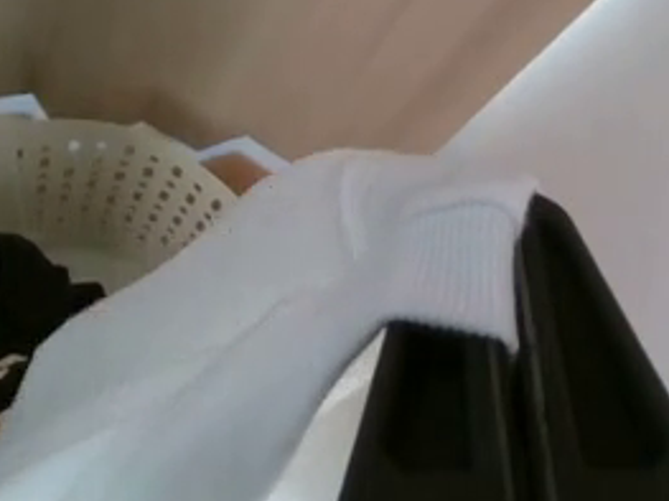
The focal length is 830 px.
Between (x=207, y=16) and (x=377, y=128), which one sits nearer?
(x=207, y=16)

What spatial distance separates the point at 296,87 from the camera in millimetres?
1344

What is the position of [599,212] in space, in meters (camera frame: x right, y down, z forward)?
(0.347, -0.051, 1.056)

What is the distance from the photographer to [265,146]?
4.954 feet

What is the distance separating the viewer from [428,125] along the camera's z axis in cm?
143.4

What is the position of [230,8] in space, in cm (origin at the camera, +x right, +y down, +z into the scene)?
(-14.3, -33.8, 117.6)

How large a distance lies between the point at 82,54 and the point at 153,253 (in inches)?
12.31

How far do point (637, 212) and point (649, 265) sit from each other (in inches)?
2.89

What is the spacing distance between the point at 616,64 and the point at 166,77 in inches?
27.05

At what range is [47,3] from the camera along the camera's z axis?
3.988ft

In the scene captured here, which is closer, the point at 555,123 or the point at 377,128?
the point at 555,123

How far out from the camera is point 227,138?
1.486m

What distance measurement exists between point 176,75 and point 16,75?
0.263 metres

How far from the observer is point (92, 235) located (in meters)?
1.288

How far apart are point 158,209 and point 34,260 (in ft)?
1.008

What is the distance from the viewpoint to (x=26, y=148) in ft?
3.579

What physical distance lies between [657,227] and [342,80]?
58.1 cm

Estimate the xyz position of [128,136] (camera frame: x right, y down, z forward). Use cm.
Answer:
(-27.4, -15.5, 114.9)

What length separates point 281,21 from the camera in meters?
1.196

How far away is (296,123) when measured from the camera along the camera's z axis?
1.440 meters
